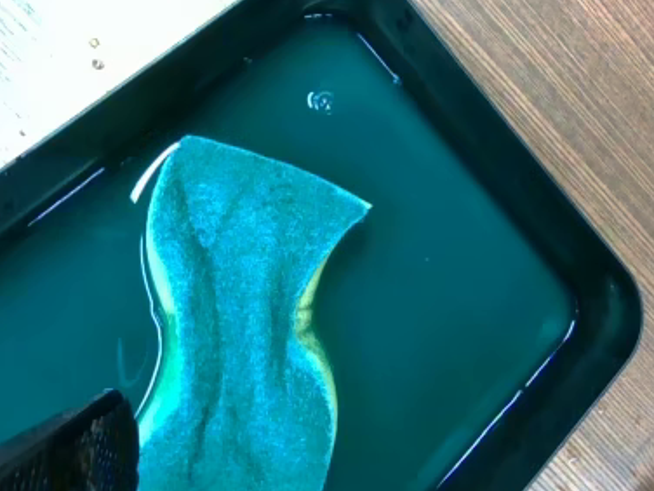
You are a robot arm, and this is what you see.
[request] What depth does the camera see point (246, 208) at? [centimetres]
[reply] Around 18.7 centimetres
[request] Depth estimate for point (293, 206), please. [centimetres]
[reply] Around 18.9 centimetres
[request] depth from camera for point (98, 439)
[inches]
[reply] Around 3.7 inches
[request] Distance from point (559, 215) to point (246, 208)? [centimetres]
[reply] Around 11.7 centimetres
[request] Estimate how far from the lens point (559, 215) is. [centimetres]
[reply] Around 20.8 centimetres
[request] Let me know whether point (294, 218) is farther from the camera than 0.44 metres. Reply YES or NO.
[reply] NO
